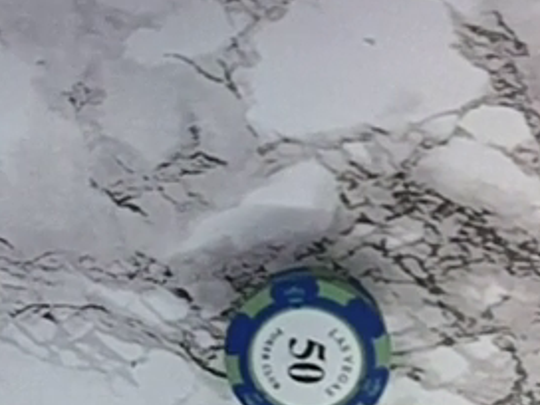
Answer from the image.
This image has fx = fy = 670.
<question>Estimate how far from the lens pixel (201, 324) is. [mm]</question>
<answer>175 mm or so.</answer>
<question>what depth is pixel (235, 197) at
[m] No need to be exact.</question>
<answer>Looks like 0.17 m.</answer>
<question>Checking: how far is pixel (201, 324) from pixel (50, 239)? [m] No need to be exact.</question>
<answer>roughly 0.05 m</answer>
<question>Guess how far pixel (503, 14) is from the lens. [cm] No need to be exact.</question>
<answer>It's about 15 cm away.</answer>
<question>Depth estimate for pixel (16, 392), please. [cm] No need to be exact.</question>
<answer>Maybe 19 cm.</answer>
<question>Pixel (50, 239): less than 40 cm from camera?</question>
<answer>Yes.</answer>
